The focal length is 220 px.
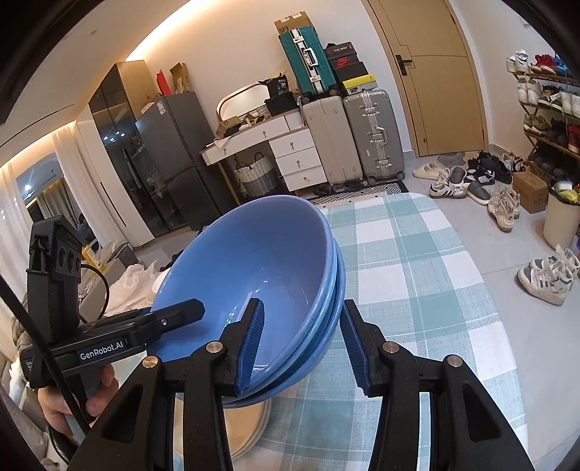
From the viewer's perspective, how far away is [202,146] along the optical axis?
1869 mm

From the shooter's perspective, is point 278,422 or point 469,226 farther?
point 469,226

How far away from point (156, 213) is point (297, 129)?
6.786 ft

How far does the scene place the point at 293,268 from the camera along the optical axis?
0.596ft

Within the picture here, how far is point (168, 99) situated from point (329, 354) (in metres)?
2.31

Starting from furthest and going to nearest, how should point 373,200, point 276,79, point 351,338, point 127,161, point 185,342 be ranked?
point 127,161 > point 276,79 > point 373,200 > point 185,342 > point 351,338

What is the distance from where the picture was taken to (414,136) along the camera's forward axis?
5.873 ft

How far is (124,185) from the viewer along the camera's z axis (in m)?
2.18

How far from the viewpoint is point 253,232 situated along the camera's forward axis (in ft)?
0.65

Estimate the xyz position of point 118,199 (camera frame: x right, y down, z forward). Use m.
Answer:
(-2.541, -0.722, 2.281)

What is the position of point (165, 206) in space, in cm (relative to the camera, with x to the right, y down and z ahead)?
(-164.4, -54.4, 231.2)

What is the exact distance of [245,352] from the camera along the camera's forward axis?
0.252 ft

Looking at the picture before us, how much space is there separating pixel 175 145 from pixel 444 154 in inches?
103.66

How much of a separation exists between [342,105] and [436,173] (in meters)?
0.88

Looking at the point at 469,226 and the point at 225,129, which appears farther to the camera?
the point at 225,129

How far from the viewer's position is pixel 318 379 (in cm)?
25.0

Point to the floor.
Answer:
(504, 271)

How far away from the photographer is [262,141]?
65.62 inches
